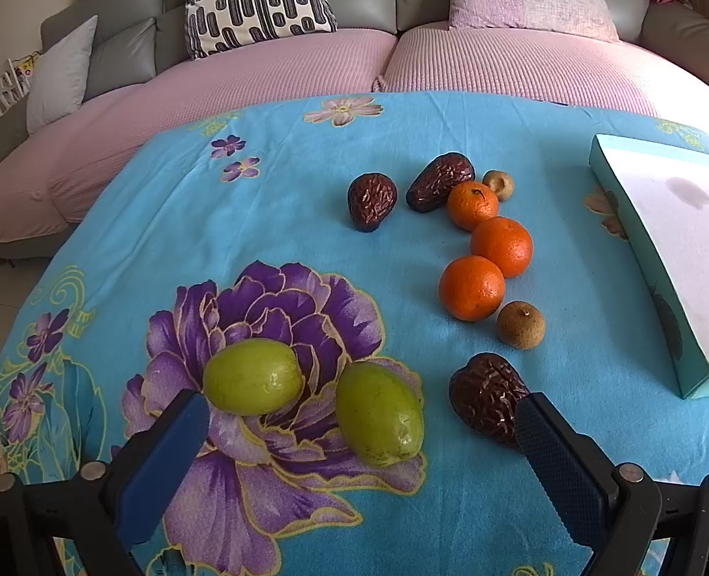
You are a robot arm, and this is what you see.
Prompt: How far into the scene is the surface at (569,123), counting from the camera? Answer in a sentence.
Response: It's 12.7 inches away.

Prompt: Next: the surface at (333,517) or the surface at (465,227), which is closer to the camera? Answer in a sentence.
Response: The surface at (333,517) is in front.

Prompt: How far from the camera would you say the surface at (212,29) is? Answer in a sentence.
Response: It's 27.0 inches away.

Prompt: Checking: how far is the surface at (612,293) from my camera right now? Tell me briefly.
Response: Around 7.5 inches.

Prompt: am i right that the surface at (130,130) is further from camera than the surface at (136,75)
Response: no

